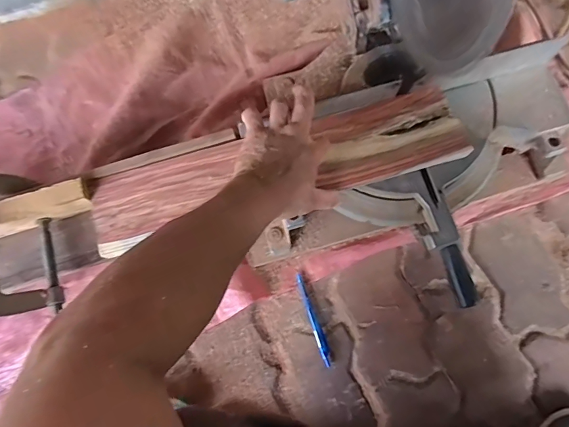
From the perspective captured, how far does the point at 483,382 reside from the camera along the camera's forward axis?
569mm

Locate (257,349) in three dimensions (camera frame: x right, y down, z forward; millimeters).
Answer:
(-39, 201, 581)

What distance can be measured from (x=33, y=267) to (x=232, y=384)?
0.32 metres

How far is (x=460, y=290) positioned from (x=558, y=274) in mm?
219

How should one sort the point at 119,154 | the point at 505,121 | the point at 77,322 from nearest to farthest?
the point at 77,322
the point at 505,121
the point at 119,154

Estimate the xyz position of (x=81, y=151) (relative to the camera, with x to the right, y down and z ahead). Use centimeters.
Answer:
(-33.8, -10.3, 65.5)

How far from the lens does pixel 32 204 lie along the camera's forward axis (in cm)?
48.0

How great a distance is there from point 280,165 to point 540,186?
0.45m

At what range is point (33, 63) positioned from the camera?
72.5 centimetres

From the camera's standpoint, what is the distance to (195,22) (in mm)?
698

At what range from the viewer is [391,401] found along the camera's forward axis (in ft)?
1.86

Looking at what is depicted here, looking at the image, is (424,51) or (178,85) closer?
(424,51)

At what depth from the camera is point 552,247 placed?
614 mm

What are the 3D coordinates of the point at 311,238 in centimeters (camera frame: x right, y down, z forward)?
(4.0, 3.7, 58.9)

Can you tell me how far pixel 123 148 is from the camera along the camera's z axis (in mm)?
624

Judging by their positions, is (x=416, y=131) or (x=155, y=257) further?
(x=416, y=131)

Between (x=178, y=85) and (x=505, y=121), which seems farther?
(x=178, y=85)

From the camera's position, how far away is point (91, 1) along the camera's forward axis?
72.4 cm

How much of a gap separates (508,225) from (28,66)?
882mm

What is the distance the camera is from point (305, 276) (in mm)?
605

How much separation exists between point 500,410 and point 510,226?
27.4 cm

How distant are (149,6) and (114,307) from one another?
0.69 m

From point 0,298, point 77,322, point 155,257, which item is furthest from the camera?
point 0,298
